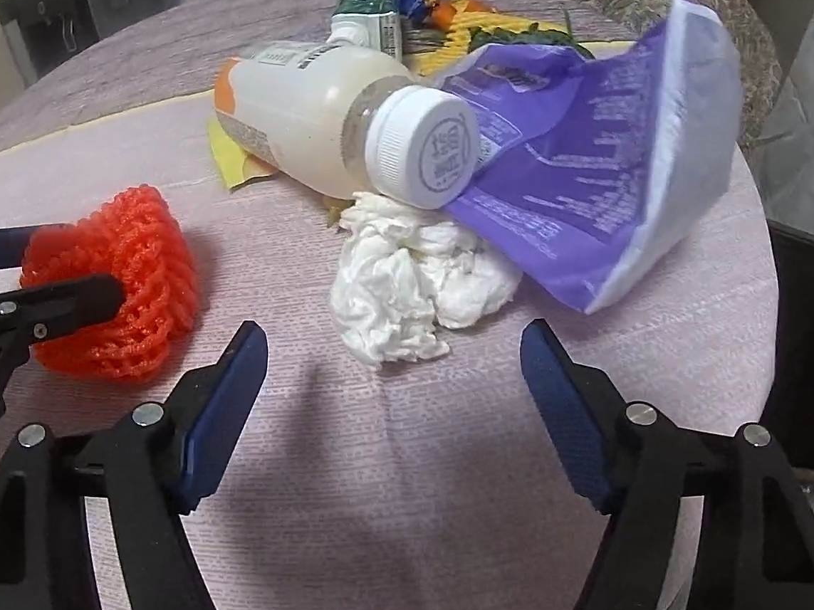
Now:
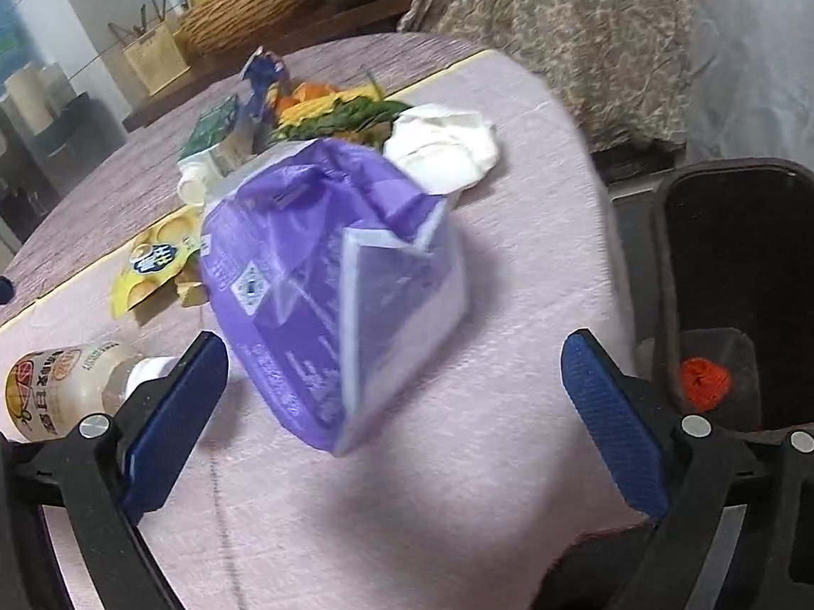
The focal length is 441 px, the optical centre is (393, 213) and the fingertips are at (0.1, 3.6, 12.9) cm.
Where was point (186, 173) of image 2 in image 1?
[339, 31]
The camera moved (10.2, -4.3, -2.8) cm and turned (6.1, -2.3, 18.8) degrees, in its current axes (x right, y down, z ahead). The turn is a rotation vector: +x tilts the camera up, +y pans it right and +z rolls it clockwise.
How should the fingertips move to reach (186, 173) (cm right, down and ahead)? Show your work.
Same point in image 1: (339, 31)
Lens distortion: too large to triangulate
Depth by eye ~ 30.7 cm
Right of the camera ~ -15.8 cm
Down from the camera ~ -3.1 cm
Offset = (right, down, depth) - fingertips = (-15.8, -3.1, 30.7) - (0.1, 3.6, 12.9) = (-15.9, -6.7, 17.8) cm
Would closing now pinch that exact spot? no
